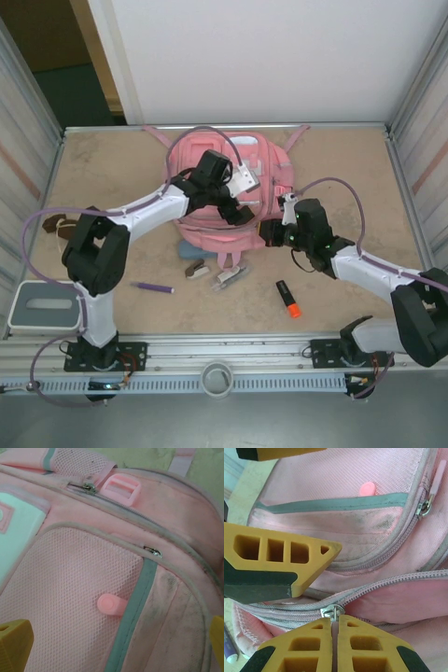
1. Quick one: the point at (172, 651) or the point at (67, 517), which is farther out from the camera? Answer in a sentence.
Between the point at (67, 517) and the point at (172, 651), the greater distance from the camera belongs to the point at (67, 517).
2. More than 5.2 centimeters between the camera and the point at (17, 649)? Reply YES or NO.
YES
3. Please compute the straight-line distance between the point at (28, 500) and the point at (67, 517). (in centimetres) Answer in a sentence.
The vector from the point at (28, 500) to the point at (67, 517) has a length of 4.7 centimeters.
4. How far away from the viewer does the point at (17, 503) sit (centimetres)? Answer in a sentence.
In this image, the depth of the point at (17, 503) is roughly 18.4 centimeters.
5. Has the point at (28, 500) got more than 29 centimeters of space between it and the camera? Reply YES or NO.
NO
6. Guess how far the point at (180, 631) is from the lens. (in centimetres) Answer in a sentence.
Measured from the camera, the point at (180, 631) is 11.3 centimeters away.
